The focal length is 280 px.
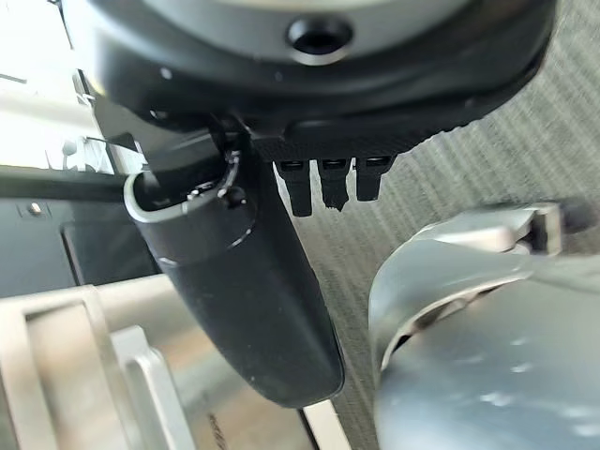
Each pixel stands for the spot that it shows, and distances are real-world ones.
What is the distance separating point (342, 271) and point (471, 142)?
382 millimetres

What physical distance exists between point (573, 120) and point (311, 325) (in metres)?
0.630

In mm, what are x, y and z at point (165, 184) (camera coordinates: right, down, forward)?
(-29, -11, 62)

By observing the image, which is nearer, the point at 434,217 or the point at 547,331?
the point at 547,331

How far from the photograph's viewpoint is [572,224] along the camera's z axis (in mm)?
467

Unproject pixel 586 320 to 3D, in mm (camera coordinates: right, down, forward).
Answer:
(94, 28, 90)

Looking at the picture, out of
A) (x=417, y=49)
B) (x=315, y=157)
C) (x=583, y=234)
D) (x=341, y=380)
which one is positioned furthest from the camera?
(x=583, y=234)

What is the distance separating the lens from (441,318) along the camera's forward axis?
12.5 centimetres

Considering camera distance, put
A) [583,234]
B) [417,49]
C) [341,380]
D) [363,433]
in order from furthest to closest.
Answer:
[363,433], [583,234], [341,380], [417,49]

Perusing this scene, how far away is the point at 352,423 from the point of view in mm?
713

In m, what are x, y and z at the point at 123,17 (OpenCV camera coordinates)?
(-0.025, -0.030, 0.039)

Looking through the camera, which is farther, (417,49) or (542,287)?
(542,287)

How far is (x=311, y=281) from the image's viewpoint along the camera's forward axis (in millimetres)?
84

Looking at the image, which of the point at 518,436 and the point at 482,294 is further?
the point at 482,294

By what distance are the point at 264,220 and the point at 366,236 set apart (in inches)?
24.22

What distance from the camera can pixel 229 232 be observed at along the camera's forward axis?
61 mm

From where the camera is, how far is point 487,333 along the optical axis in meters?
0.106

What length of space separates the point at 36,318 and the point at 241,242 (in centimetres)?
23.1

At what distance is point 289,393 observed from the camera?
0.100m

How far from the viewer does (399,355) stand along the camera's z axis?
0.393 ft

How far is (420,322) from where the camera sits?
0.128 metres

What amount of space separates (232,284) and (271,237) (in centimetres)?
1.5

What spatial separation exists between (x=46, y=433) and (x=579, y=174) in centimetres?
72.2
